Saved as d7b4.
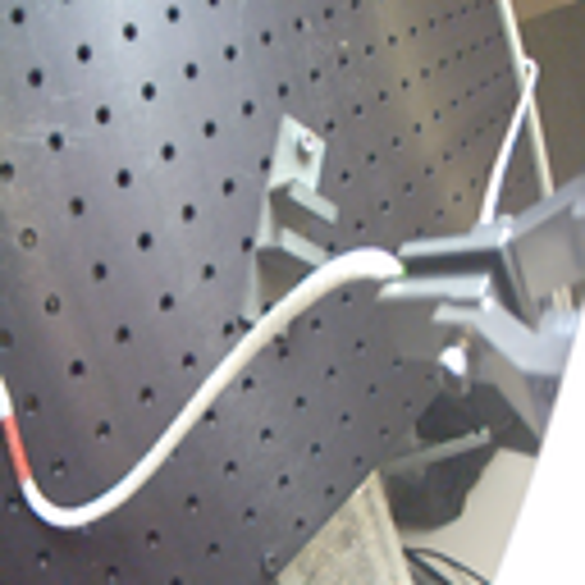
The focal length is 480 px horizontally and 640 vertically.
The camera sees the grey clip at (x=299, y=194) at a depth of 23.7 centimeters.
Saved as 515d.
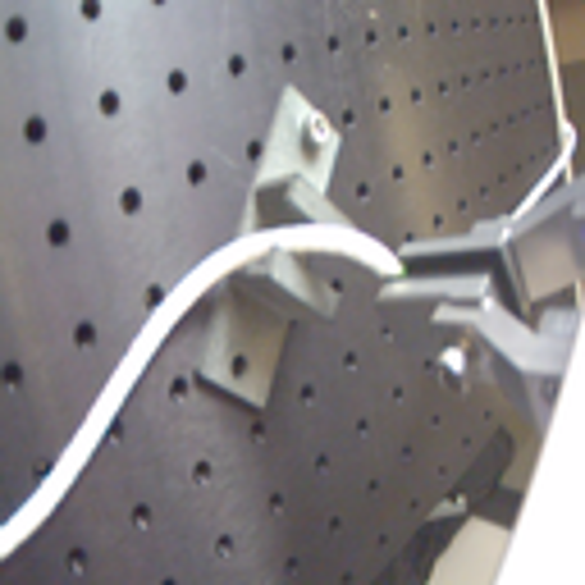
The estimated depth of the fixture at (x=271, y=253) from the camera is 14.5 centimeters.
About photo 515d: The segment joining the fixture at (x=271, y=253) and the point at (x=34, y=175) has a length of 7.4 centimeters.
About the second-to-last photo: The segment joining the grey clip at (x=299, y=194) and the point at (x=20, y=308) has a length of 13.9 centimeters.
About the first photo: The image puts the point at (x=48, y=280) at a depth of 19.4 centimeters.
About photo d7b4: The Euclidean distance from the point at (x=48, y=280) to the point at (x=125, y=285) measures 3.7 centimeters.
